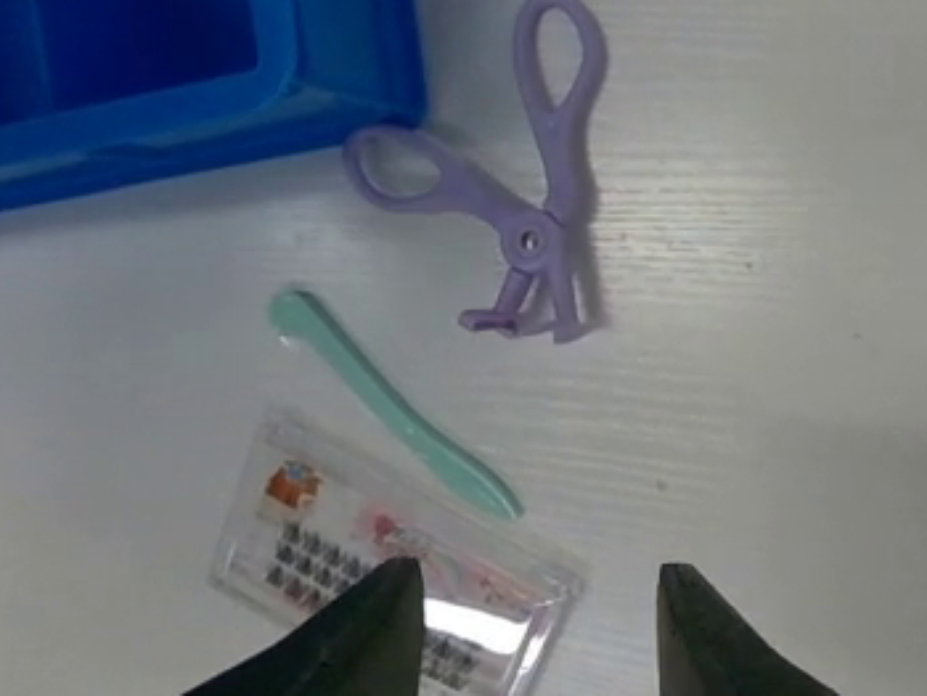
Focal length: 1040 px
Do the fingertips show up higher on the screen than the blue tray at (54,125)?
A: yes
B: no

B

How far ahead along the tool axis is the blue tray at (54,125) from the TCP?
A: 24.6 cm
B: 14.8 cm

B

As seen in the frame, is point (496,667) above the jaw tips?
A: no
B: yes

A

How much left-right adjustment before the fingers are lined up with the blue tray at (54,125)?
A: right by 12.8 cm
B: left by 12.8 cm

B

